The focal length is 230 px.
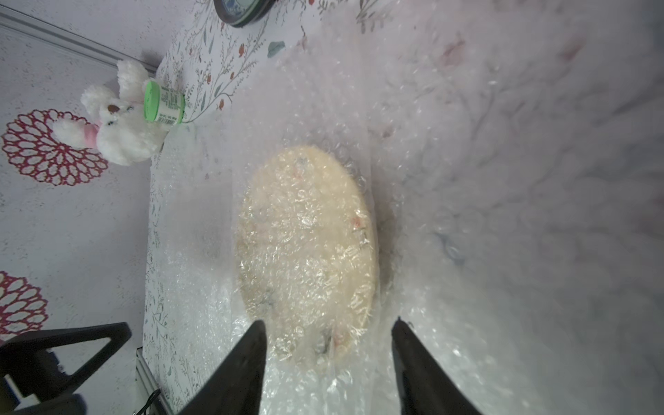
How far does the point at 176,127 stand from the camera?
469 millimetres

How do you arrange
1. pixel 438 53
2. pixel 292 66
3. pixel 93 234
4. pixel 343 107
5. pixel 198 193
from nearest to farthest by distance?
pixel 438 53, pixel 343 107, pixel 292 66, pixel 198 193, pixel 93 234

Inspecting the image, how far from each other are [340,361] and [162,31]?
761mm

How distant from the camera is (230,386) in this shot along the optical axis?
6.3 cm

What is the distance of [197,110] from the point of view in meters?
0.403

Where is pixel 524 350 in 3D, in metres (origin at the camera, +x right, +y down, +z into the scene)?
(0.087, 0.060, 0.103)

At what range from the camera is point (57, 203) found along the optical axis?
0.553m

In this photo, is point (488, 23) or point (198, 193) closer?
point (488, 23)

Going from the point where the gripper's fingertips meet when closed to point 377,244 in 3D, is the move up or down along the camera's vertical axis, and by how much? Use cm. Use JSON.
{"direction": "up", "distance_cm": 2.6}

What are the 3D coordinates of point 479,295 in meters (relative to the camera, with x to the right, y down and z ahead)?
(0.075, 0.042, 0.115)

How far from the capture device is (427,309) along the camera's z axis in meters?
0.131

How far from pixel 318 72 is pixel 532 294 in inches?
7.84

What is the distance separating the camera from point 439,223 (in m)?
0.128

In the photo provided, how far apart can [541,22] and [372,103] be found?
87 millimetres

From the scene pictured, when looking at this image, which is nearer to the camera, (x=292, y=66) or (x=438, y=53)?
(x=438, y=53)

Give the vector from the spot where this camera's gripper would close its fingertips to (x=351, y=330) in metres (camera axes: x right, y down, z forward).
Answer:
(0.014, 0.026, 0.055)

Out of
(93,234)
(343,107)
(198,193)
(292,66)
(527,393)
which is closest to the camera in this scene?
(527,393)

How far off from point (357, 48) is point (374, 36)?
1.4 centimetres

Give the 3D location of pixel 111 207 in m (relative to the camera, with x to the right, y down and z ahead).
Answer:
(-0.586, 0.007, 0.622)

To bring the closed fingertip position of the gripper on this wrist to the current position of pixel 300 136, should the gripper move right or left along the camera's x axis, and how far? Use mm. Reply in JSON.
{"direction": "left", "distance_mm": 26}

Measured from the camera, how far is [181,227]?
0.434 meters

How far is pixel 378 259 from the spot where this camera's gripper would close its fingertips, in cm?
6.6

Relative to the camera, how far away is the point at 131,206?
0.653 metres

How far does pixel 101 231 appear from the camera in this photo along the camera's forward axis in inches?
23.92

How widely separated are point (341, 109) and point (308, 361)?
0.594ft

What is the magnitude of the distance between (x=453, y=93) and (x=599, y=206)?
78mm

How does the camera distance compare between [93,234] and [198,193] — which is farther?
[93,234]
